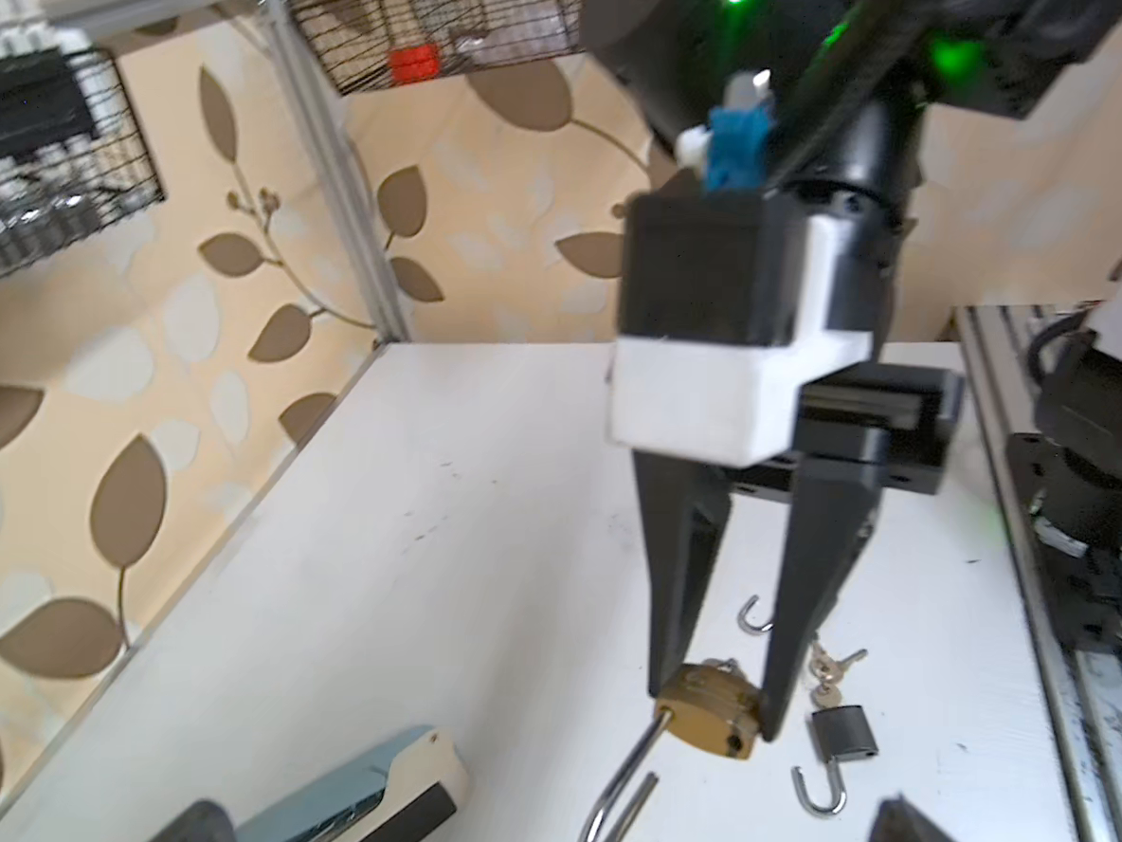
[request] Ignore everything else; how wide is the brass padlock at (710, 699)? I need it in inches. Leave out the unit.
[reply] 1.1
